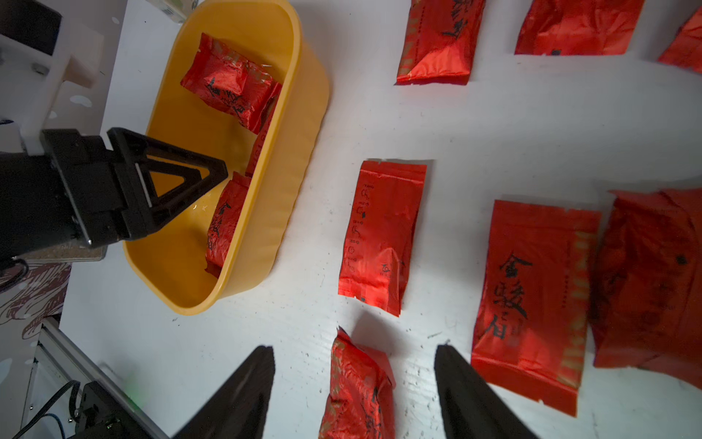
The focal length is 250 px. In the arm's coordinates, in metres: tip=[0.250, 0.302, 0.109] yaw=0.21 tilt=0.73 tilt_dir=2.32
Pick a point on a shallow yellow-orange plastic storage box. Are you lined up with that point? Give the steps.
Shallow yellow-orange plastic storage box: pixel (257, 26)
Going straight down, the gripper lands at: (409, 308)
Offset right in the picture ≈ -0.121 m
Offset up in the picture ≈ 0.229 m
Picture right, in the arm's axes = (cos(yaw), sin(yaw)) = (cos(0.21), sin(0.21)) = (0.978, 0.208)
Picture up, in the arm's axes = (-sin(yaw), cos(yaw)) = (-0.208, 0.978)
Move = offset right × picture right + offset up × picture up = -0.121 × (0.978, 0.208) + 0.229 × (-0.208, 0.978) = (-0.166, 0.199) m
Goal = tip + move = (0.250, 0.302) + (-0.166, 0.199) = (0.084, 0.501) m
Length of the move = √((-0.166)² + 0.199²) = 0.259 m
Lined up (within 0.02 m)? 0.259 ≥ 0.02, so no
